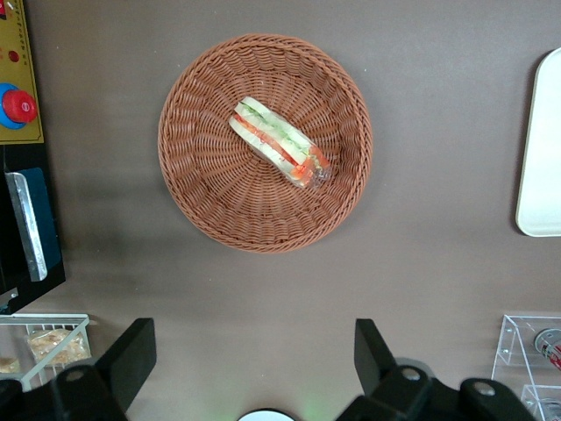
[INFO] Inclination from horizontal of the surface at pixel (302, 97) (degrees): 4°
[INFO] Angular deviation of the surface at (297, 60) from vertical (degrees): 27°
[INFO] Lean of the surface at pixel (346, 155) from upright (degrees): 29°
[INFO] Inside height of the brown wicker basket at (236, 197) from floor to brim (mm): 48 mm
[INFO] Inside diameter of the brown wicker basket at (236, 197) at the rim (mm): 272 mm
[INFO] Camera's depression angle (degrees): 74°
